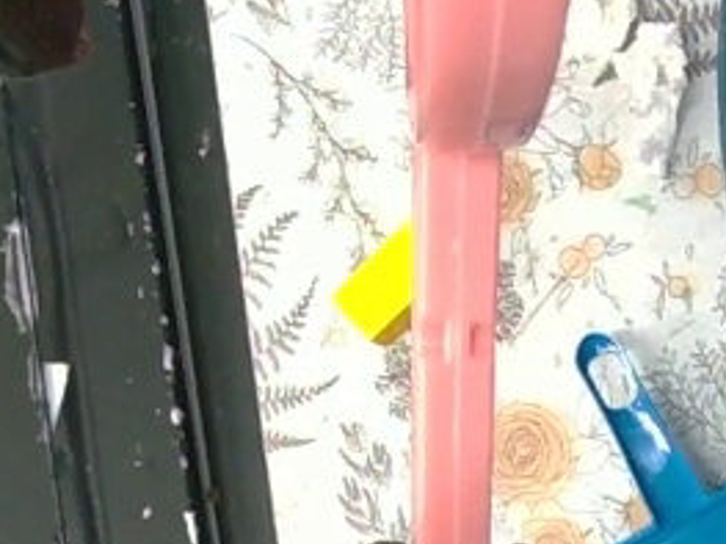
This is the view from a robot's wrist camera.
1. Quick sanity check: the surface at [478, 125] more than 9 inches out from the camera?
no
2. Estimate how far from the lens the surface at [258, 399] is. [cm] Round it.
51 centimeters
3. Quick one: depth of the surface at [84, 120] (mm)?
549 millimeters
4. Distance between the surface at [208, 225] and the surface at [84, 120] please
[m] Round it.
0.07 meters
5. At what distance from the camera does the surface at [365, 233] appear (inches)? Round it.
20 inches
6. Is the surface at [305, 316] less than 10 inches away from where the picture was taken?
no
